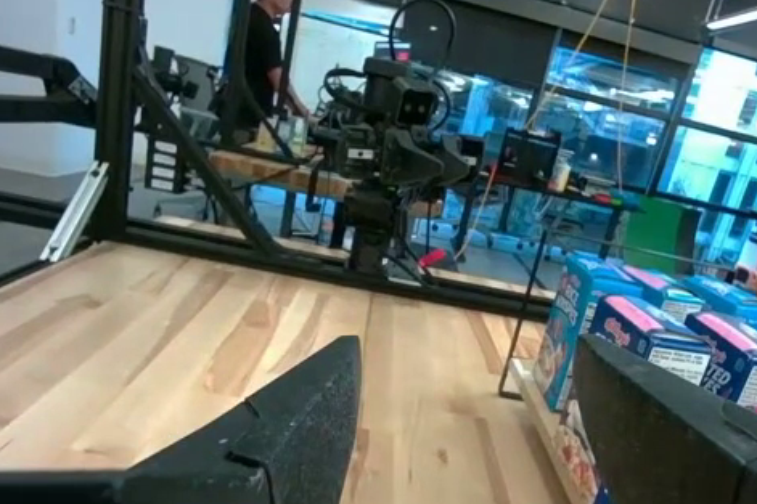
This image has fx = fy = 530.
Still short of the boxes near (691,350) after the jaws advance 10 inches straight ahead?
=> No
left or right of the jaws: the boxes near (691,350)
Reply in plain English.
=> To center on the boxes near (691,350), the arm must translate right.
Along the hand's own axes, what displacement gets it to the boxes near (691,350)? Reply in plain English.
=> The TCP reaches the boxes near (691,350) after a tool-frame translation of 5.5 inches to the right, 3.5 inches down and 6.7 inches forward.
